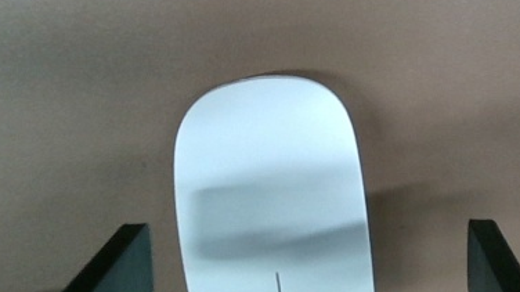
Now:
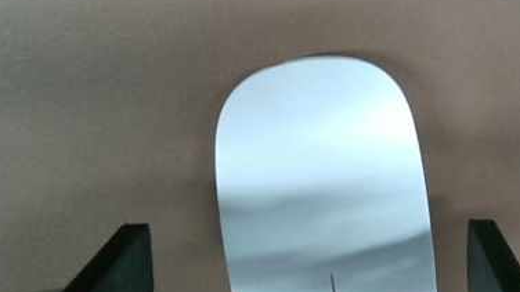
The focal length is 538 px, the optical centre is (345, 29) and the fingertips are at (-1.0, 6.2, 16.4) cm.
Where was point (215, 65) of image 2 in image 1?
[178, 80]
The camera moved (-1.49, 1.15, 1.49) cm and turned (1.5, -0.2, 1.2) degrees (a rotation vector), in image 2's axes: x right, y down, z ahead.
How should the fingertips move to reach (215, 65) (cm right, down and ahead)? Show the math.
In image 1: (178, 80)
Lens distortion: small
Corrected for the turn = (178, 80) rotated by (-1.5, 0.2, -1.2) degrees = (181, 98)
Disparity in x = 181 - 215 = -34 px
Pixels from centre = 181 - 345 = -164 px
Depth = (focal length · move right - pixels from centre · move ahead) / disparity = (538 · (-1.49) - (-164) · 1.49) / (-34) = (-801.62 - (-244.36)) / (-34) = -557.26 / (-34) = 16.4 cm
Right of the camera = (x - centre x) · depth / focal length = (215 - 345) · 16.4 / 538 = -4.0 cm
Down from the camera = (y - centre y) · depth / focal length = (65 - 29) · 16.4 / 538 = 1.1 cm
From the fingertips = (right, down, depth) - fingertips = (-4.0, 1.1, 16.4) - (-1.0, 6.2, 16.4) = (-3.0, -5.1, 0.0) cm
Between the fingers? no
